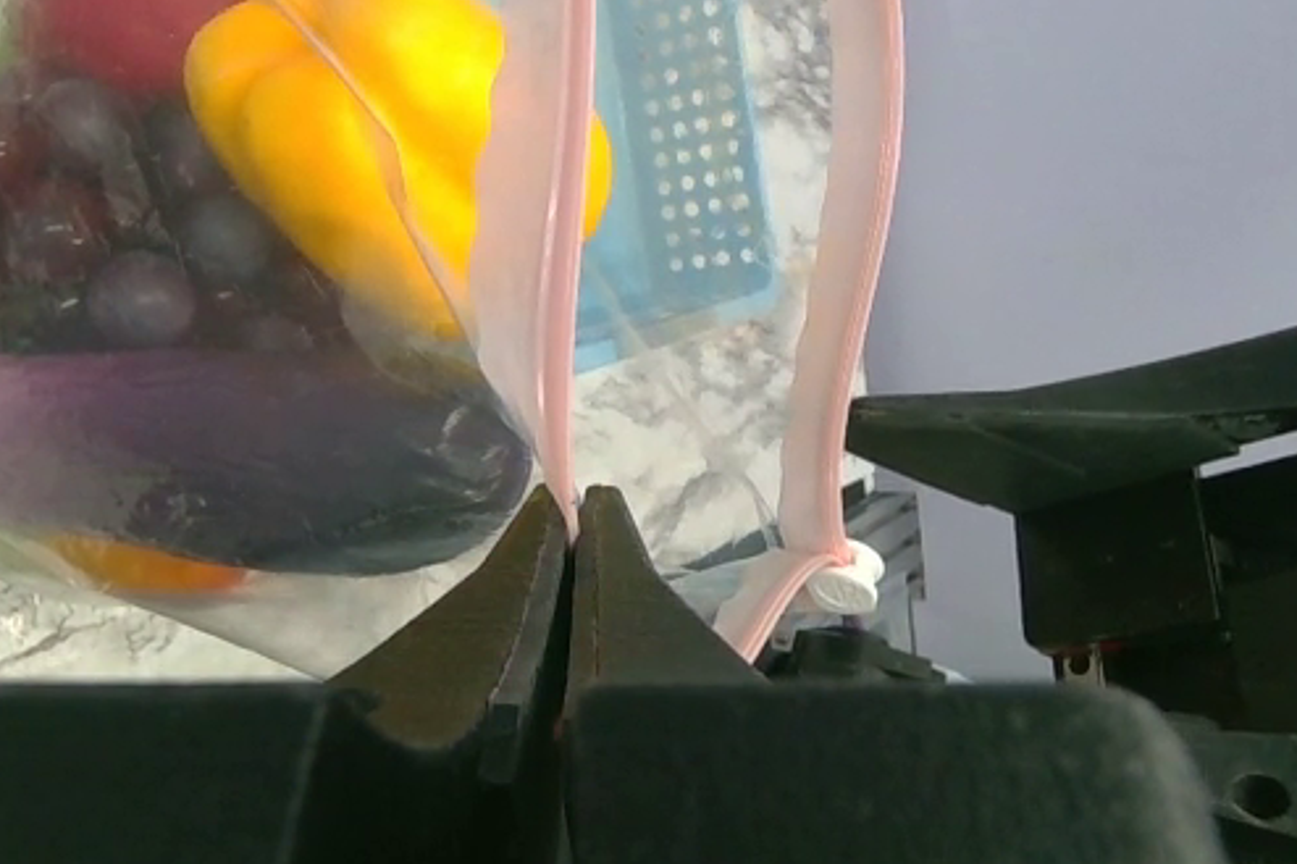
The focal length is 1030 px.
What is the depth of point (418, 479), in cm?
18.1
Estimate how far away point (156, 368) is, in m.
0.203
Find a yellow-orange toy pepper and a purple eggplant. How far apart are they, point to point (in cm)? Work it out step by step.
Yellow-orange toy pepper: pixel (340, 87), depth ≈ 18.7 cm
Purple eggplant: pixel (368, 460), depth ≈ 18.4 cm
Gap in the image plane ≈ 6.8 cm
Depth gap = 18.7 − 18.4 = 0.3 cm
Straight-line distance = √(gap in the image plane² + depth gap²) = √(6.8² + 0.3²) = 6.8 cm
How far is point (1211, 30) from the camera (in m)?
0.678
